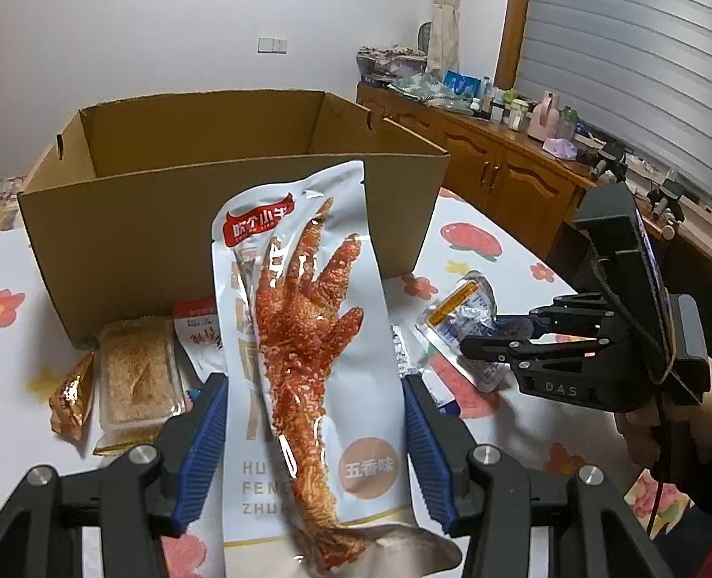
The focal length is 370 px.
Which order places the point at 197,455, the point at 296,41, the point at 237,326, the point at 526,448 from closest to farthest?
the point at 197,455, the point at 237,326, the point at 526,448, the point at 296,41

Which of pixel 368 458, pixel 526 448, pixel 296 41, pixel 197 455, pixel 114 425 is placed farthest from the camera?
pixel 296 41

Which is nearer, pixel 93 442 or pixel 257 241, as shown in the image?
pixel 257 241

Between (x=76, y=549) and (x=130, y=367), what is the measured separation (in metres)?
0.16

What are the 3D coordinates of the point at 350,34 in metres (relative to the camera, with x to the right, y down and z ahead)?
(0.005, -1.538, 1.867)

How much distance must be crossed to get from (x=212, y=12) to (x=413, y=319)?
6.537 ft

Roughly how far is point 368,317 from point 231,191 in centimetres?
13.0

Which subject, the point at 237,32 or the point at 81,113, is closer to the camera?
the point at 81,113

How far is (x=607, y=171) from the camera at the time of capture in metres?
1.11

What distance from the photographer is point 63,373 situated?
19.0 centimetres

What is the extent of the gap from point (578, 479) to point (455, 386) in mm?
192

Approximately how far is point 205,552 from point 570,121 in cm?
181.2

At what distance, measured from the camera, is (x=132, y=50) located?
52.47 inches

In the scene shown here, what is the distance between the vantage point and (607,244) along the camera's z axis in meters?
0.15

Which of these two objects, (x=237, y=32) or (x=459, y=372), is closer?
(x=459, y=372)

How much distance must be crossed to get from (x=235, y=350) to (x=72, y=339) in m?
0.18

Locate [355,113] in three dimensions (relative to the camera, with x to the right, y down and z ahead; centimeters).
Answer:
(0.2, -19.1, 37.3)

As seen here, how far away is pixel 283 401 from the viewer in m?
0.11

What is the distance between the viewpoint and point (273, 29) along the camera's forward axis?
65.08 inches

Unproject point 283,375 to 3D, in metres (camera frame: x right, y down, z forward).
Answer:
(-0.023, 0.028, 0.116)

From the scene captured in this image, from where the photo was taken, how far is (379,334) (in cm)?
12.3

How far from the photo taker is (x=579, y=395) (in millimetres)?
173

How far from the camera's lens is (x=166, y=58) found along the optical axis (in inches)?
57.68
